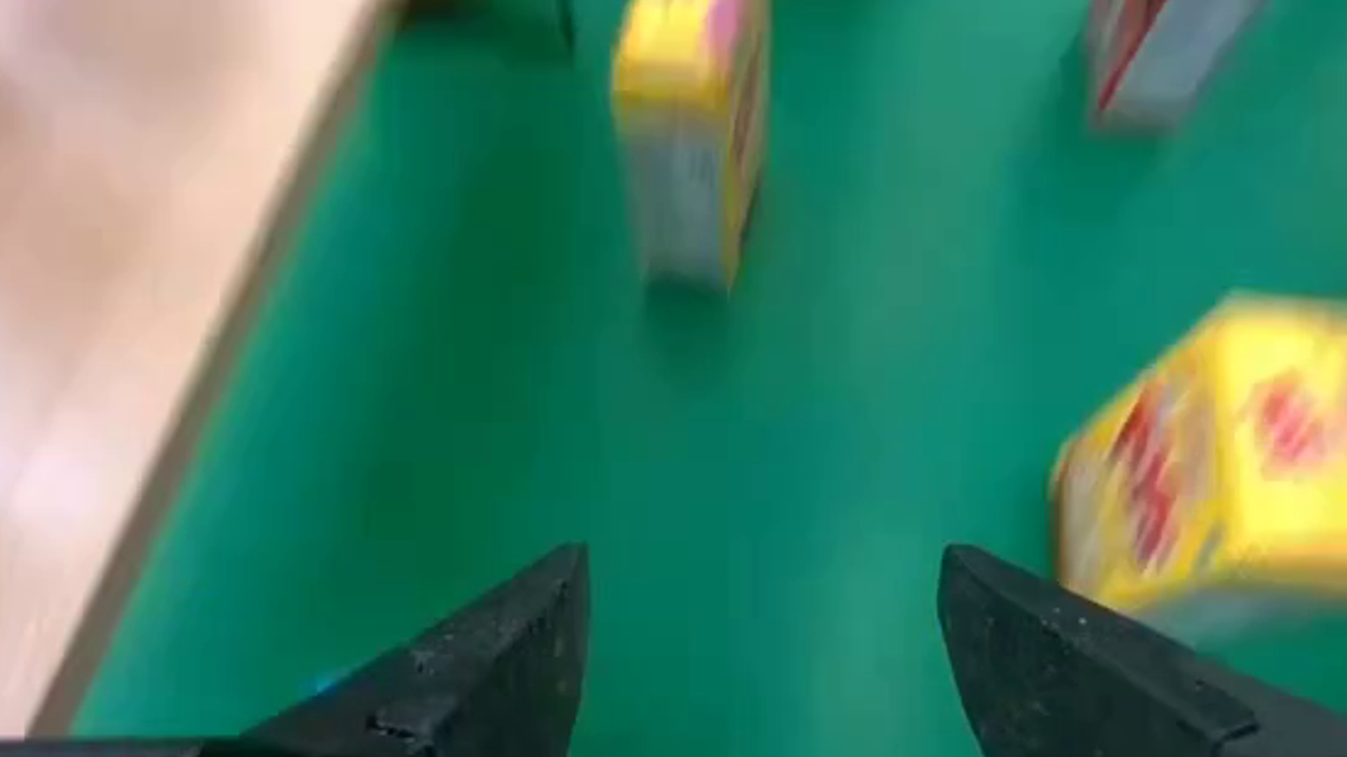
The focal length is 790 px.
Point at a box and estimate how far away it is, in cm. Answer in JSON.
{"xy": [1228, 489], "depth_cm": 20.5}
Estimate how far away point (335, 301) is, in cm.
37.0
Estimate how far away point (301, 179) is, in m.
0.221
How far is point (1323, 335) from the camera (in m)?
0.209
